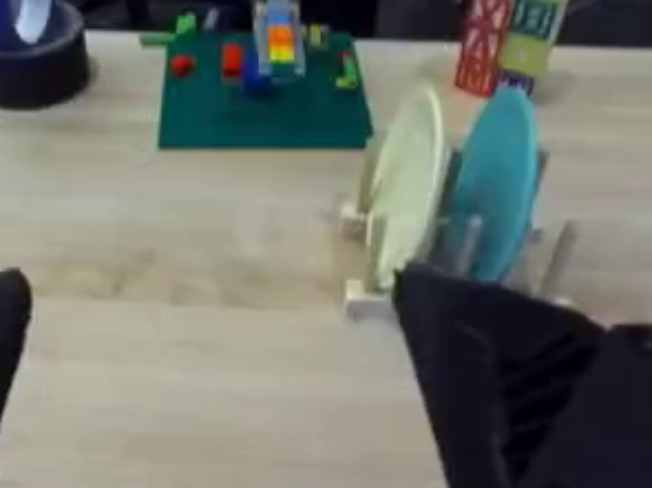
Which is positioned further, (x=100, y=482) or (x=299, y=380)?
(x=299, y=380)

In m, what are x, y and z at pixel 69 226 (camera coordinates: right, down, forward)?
(-0.168, -0.011, 0.514)

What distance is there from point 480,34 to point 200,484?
15.87 inches

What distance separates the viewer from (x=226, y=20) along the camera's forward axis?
69.8cm

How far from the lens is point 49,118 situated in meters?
0.595

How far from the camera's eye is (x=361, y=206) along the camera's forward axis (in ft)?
1.715

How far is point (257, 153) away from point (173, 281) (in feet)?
0.460

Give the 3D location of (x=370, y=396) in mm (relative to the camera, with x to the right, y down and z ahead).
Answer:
(23, 82, 445)

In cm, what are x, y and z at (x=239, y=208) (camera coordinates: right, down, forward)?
(-5.8, -2.4, 54.2)

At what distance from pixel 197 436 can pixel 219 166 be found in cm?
22.0

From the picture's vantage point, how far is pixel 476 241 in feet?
1.489

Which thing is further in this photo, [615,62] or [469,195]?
[615,62]

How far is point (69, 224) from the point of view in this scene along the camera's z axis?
51.6 centimetres

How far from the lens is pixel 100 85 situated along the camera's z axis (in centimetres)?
63.2

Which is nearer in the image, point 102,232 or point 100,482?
point 100,482

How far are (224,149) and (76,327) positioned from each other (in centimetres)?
19.0

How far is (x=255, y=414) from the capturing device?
1.408 feet

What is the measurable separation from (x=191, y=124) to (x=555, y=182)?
0.263 metres

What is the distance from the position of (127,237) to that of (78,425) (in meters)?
0.143

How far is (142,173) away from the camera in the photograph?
1.836ft

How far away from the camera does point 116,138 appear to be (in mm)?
586

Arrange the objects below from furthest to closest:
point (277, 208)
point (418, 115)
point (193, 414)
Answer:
point (277, 208)
point (418, 115)
point (193, 414)

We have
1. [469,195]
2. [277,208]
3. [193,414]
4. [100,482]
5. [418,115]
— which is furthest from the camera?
[277,208]
